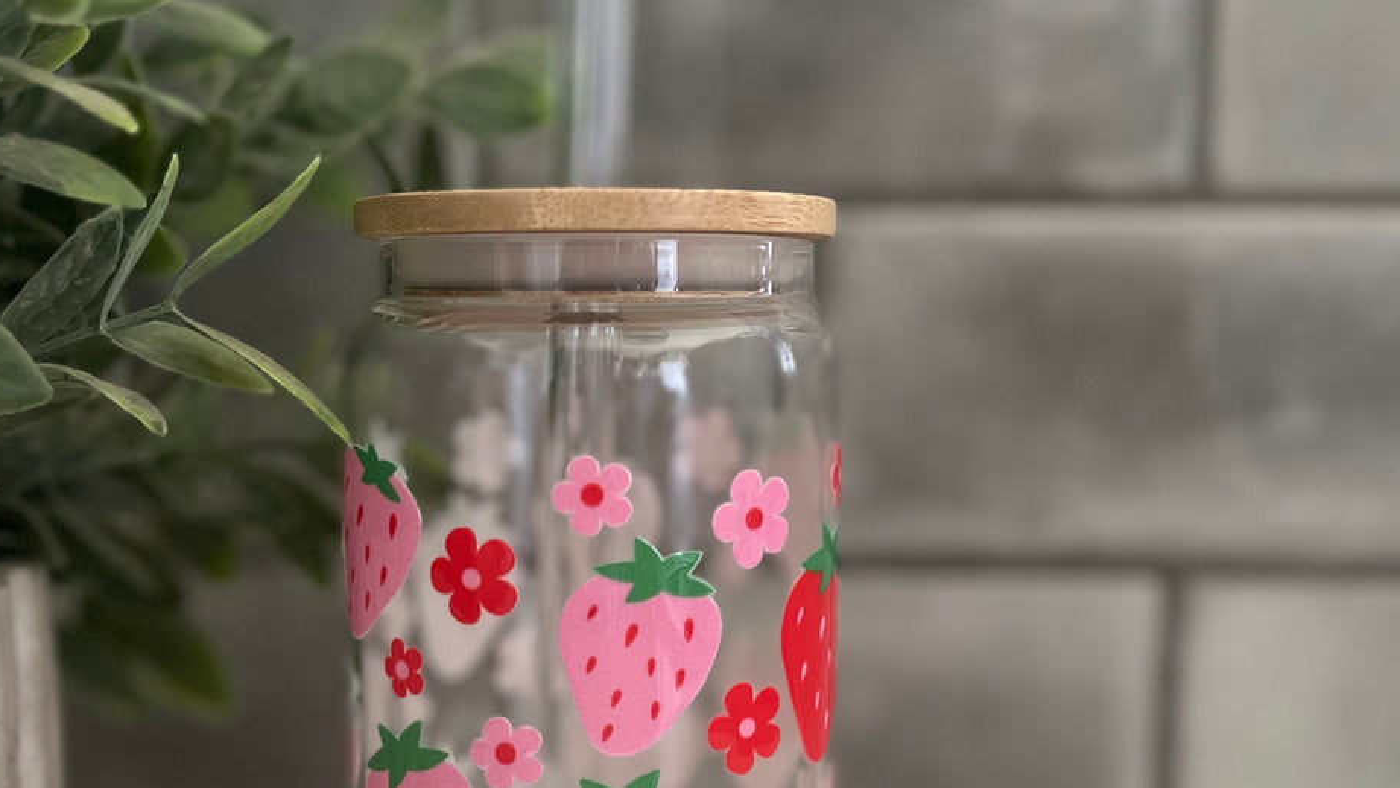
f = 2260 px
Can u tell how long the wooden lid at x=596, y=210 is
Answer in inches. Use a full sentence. From one end to the other, the wooden lid at x=596, y=210 is roughly 2.7 in.
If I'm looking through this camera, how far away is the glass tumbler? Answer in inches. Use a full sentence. The picture puts the glass tumbler at a depth of 13.3 in.
